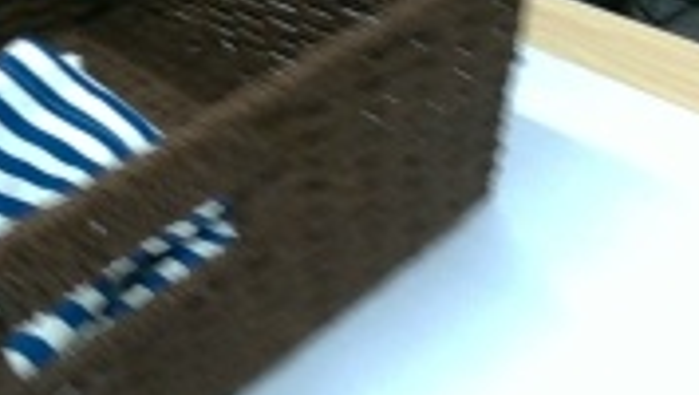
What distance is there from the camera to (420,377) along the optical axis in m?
0.315

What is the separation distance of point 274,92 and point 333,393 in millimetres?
121

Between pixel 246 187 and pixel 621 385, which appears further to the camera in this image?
pixel 621 385

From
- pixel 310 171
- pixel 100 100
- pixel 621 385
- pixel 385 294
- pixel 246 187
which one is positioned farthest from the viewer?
pixel 100 100

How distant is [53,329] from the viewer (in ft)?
0.911

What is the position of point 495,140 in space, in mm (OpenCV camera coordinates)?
(59, -23, 366)

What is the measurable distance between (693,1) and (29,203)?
5.883 ft

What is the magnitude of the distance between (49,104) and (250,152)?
169 mm

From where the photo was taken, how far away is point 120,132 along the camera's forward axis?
373mm

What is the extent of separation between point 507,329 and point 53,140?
20.5cm

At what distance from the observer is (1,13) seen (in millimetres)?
447

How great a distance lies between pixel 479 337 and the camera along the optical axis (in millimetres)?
330

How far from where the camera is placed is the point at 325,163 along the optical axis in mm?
277

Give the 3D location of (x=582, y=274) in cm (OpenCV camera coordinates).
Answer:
(9.2, 3.2, 35.7)

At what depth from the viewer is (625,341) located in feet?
1.086

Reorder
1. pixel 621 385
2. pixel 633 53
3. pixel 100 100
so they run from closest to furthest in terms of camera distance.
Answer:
pixel 621 385
pixel 100 100
pixel 633 53

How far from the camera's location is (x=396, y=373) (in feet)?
1.035

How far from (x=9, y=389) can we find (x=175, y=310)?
0.057 meters

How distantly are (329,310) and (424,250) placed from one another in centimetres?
5.7

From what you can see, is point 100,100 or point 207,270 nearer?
point 207,270

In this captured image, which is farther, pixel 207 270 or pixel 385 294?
pixel 385 294

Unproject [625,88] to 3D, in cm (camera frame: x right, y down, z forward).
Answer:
(13.8, -5.4, 46.0)

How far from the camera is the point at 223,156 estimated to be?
0.235 metres
